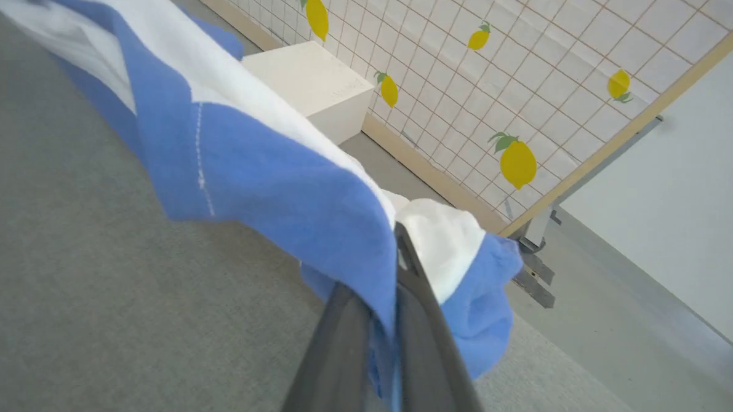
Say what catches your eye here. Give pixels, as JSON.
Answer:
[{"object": "garment", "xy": [253, 165]}]

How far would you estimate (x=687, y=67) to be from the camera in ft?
1.253

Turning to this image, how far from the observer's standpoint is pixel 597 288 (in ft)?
2.438

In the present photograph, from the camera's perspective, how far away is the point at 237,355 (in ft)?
0.485

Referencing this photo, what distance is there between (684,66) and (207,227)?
0.603 m

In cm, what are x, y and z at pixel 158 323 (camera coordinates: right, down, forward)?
(-10.0, 5.6, 14.5)

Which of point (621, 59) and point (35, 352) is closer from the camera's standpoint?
point (35, 352)

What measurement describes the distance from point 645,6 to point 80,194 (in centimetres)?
63.5

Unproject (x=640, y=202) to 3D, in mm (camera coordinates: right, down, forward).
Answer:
(620, -9, 660)

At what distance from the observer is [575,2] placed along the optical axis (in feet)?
1.386

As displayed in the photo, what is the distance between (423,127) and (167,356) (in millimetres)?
655

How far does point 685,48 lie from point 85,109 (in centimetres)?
66.3

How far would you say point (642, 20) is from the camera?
15.25 inches

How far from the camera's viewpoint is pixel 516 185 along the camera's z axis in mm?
628

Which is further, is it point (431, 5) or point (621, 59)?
point (431, 5)

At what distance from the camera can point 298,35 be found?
793 millimetres

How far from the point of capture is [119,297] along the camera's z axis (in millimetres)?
146

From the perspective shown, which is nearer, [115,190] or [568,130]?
[115,190]
